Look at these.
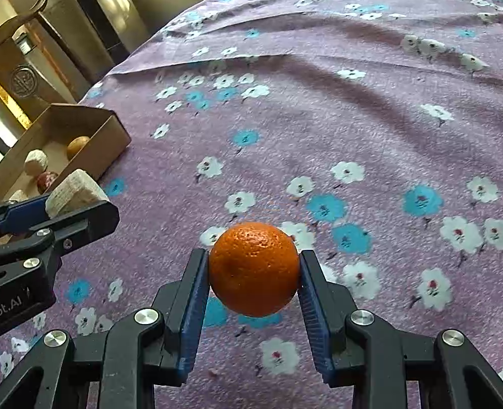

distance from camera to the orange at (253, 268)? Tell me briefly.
I'd say 10.5cm.
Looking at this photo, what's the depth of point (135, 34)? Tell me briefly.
Its depth is about 167.6cm.
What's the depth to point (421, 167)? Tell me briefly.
It's roughly 17.1cm from the lens.
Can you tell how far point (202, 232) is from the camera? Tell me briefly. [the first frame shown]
About 20.1cm.
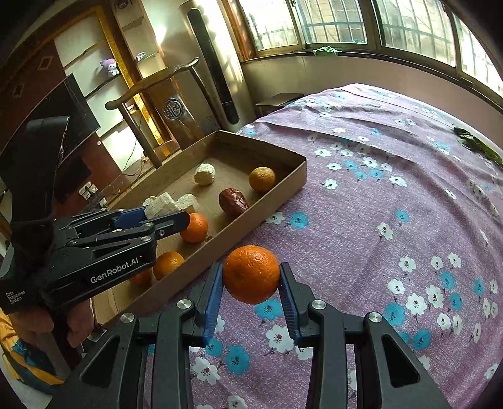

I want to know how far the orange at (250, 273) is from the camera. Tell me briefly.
It's about 10.3cm away.
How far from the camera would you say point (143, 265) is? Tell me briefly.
It's roughly 10.4cm from the lens.
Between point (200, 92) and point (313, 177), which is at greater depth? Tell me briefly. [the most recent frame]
Point (200, 92) is more distant.
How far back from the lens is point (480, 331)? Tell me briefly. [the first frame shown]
Point (480, 331) sits about 10.8cm away.
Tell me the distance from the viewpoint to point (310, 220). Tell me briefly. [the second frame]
Depth: 20.9cm.
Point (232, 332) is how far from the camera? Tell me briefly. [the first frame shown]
Somewhere near 15.4cm.
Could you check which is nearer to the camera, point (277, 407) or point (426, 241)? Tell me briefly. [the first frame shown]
Point (277, 407) is in front.
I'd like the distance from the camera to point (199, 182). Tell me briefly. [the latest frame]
Roughly 27.4cm.
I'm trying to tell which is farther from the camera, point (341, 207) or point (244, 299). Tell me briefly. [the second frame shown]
It would be point (341, 207).
